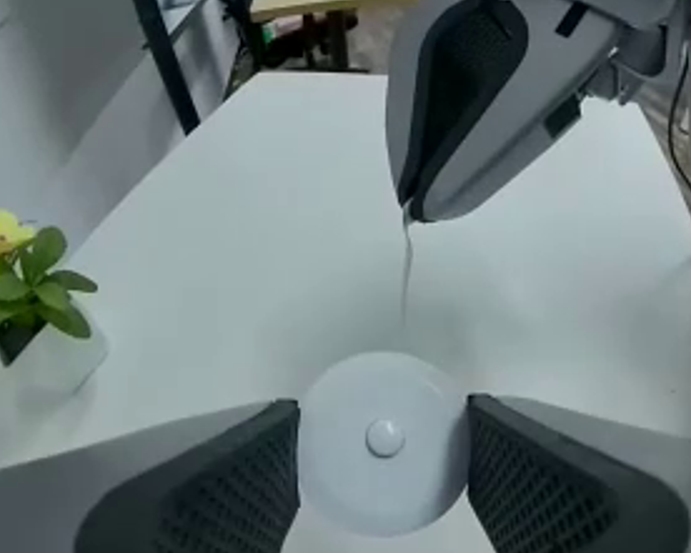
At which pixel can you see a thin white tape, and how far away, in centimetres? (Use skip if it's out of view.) (401, 281), 29 centimeters
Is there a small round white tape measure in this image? Yes.
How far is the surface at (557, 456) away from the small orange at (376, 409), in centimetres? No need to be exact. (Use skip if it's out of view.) skip
